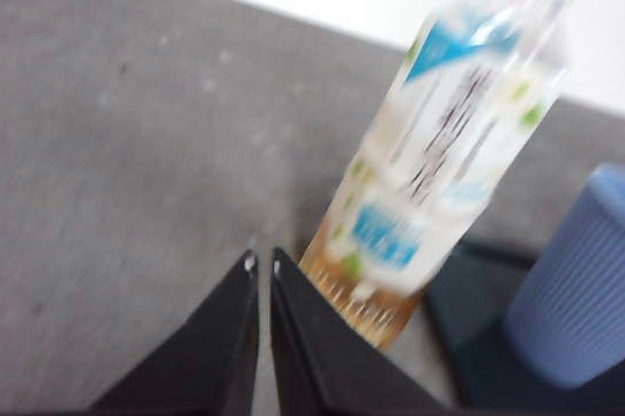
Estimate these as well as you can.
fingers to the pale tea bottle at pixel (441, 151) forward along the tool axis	0.09 metres
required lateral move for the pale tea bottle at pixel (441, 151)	right
